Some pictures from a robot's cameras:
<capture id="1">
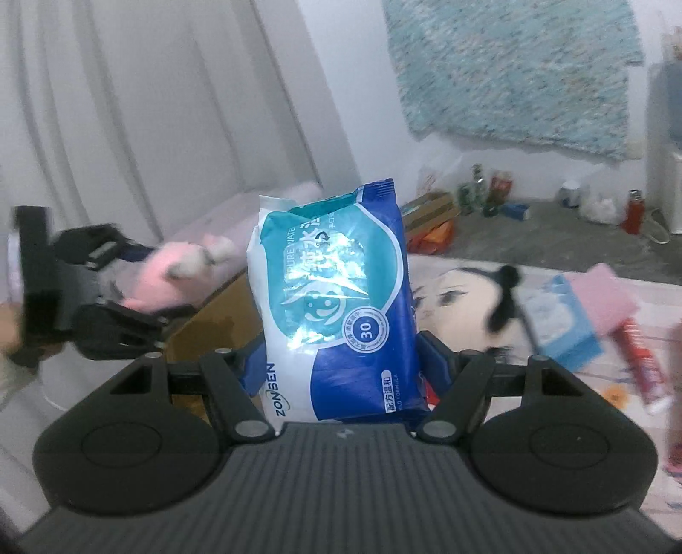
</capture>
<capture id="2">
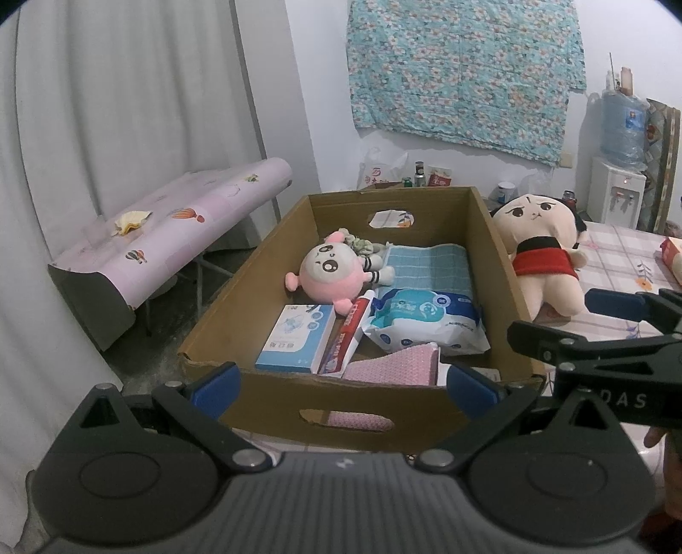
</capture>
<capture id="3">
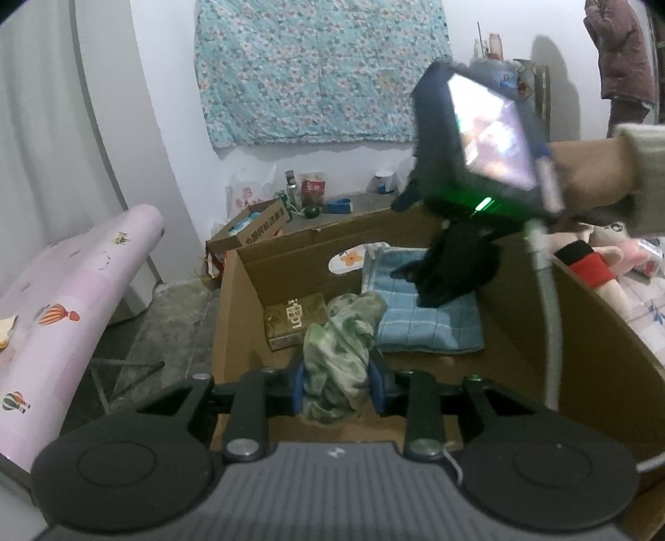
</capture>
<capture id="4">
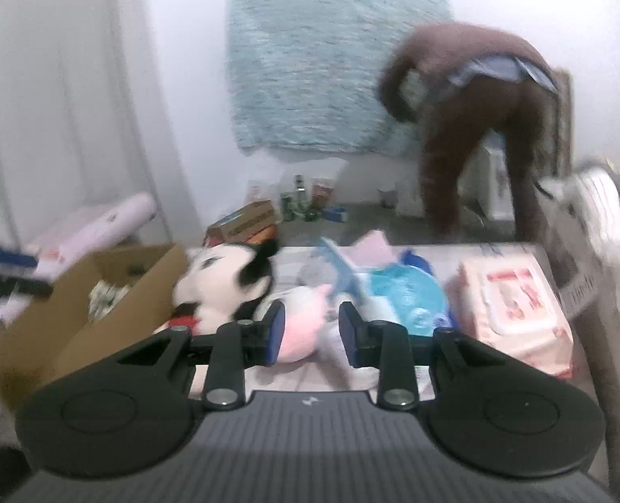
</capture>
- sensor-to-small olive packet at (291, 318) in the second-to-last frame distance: 0.34 metres
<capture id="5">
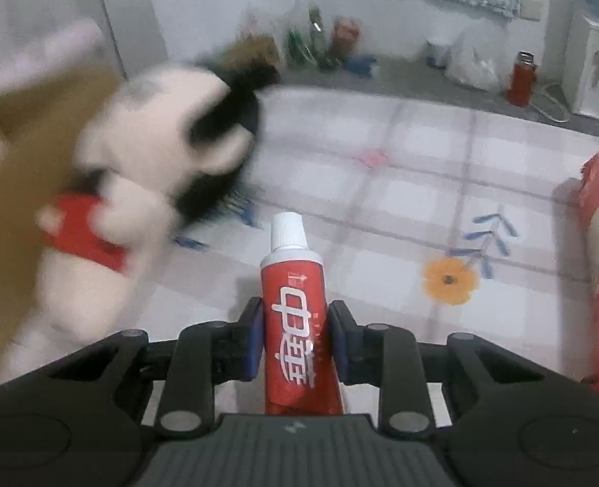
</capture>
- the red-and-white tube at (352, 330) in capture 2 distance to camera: 0.36 metres
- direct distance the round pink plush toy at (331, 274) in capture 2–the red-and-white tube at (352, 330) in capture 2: 0.08 metres
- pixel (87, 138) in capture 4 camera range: 1.13 metres
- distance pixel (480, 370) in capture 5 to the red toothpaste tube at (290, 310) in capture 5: 0.07 metres
